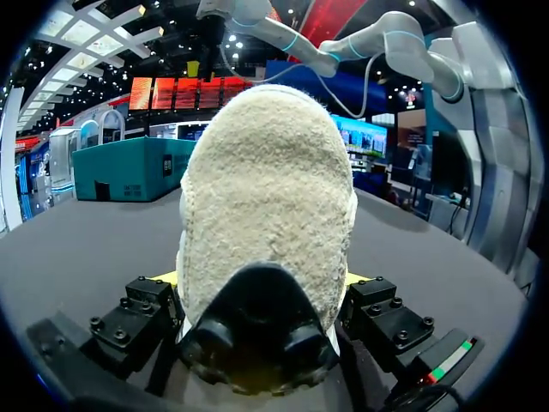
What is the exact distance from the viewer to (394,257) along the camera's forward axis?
0.572 feet

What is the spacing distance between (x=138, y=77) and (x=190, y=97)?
206.4cm

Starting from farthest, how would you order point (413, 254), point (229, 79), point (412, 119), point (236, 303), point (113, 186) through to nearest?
point (229, 79), point (412, 119), point (113, 186), point (413, 254), point (236, 303)

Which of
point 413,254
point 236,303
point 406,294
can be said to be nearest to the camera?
point 236,303

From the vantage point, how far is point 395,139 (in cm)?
349.3

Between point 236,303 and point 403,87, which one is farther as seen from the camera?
point 403,87

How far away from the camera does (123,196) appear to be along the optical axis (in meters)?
0.314

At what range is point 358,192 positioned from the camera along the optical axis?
53.1cm

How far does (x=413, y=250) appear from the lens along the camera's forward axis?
18.5 centimetres

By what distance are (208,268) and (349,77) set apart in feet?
10.128

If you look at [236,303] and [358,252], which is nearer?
[236,303]

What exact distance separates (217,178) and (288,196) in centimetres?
2.3

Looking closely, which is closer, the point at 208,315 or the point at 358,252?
the point at 208,315

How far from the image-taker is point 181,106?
4.233 metres

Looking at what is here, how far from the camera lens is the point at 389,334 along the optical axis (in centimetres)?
3.9

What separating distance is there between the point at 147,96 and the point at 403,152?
23.390 feet

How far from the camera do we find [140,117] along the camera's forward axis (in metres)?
4.047

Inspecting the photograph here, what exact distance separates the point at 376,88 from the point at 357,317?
333.2 centimetres

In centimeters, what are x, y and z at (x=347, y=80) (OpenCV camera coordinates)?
(119.0, -189.2, 207.0)

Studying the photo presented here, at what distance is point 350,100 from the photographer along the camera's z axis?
223.7 cm

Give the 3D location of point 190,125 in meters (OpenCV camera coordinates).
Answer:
(-2.264, -2.314, 4.560)

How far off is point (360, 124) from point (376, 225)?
2.611 metres

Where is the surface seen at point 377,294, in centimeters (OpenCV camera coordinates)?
(4.7, 3.9, 6.2)
